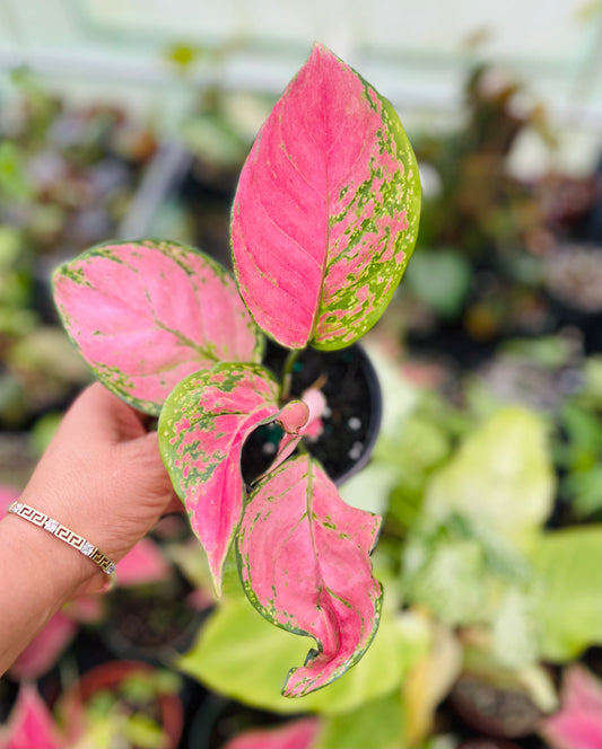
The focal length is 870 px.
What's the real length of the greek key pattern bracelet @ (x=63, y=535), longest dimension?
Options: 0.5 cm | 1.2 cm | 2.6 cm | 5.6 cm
5.6 cm
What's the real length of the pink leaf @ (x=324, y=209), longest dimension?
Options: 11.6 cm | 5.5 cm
11.6 cm
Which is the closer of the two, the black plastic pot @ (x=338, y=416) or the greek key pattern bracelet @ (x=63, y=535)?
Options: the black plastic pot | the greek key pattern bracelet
the greek key pattern bracelet
